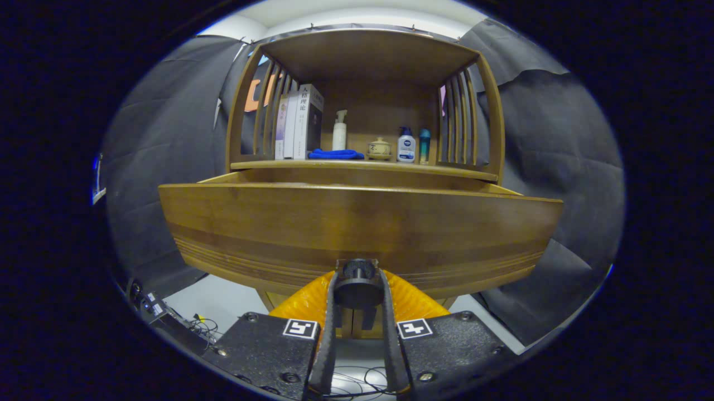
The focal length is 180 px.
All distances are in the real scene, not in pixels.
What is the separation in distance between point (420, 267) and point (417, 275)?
0.037ft

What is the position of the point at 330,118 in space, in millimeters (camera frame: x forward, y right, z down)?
(562, -111, -343)

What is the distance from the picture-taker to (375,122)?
56.4cm

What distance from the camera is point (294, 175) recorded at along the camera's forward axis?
0.30 metres

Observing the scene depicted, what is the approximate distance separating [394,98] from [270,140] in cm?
45.2

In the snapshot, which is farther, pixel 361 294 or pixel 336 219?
pixel 336 219

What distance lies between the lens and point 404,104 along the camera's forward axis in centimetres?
53.8

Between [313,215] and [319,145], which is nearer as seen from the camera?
[313,215]

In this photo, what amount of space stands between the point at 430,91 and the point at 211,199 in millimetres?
742

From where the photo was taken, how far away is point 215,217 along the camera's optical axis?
0.431 feet

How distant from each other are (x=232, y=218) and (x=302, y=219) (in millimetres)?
73

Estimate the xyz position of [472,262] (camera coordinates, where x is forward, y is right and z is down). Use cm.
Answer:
(14.9, 11.3, 7.0)

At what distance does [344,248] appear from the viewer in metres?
0.14

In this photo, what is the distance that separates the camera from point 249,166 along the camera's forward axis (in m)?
0.27

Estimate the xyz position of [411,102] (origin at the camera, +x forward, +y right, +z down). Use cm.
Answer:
(53.4, 17.9, -42.0)

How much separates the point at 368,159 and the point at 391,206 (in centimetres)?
45.9

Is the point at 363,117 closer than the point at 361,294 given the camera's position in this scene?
No

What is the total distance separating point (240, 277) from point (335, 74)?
27.35 inches

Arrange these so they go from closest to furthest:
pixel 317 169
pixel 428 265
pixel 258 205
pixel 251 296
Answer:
pixel 258 205
pixel 428 265
pixel 317 169
pixel 251 296

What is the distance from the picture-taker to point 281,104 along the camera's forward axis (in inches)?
15.89

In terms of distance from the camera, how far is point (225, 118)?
725 mm

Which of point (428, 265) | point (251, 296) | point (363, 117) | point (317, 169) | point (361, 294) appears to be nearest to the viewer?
point (361, 294)

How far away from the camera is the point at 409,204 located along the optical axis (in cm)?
13.0
